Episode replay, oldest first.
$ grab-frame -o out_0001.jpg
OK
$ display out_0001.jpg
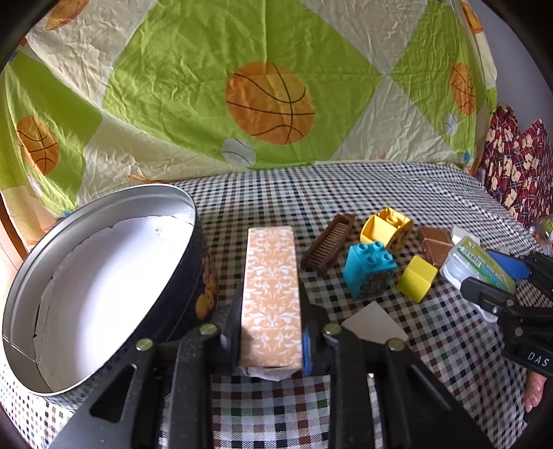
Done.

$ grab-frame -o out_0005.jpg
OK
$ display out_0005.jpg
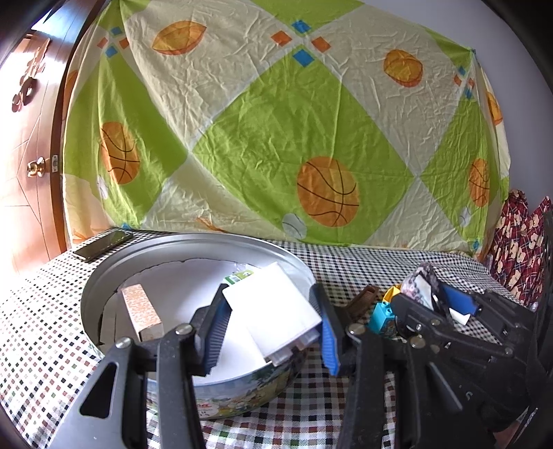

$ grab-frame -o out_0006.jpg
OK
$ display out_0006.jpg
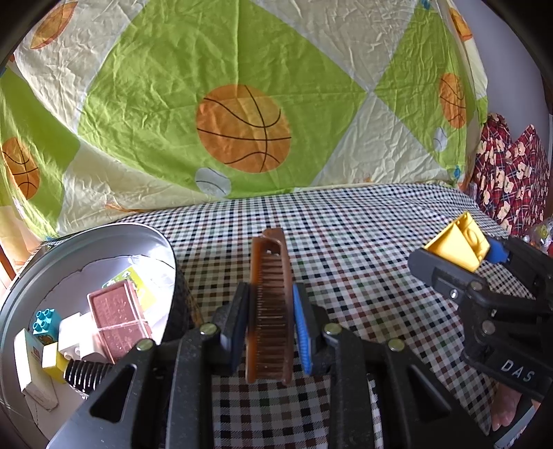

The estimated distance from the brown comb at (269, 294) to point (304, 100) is 0.318 meters.
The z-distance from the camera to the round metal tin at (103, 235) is 0.208 meters.
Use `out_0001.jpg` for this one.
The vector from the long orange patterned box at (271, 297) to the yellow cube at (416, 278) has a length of 0.136 meters.
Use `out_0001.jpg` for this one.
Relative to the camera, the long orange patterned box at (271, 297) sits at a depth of 0.090 meters.
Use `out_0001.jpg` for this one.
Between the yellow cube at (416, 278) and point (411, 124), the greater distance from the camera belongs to point (411, 124).
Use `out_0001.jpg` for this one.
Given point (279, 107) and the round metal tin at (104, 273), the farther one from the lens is point (279, 107).
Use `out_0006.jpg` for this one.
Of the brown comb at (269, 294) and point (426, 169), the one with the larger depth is point (426, 169).
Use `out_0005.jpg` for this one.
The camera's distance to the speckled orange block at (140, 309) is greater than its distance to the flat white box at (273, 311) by 0.079 meters.
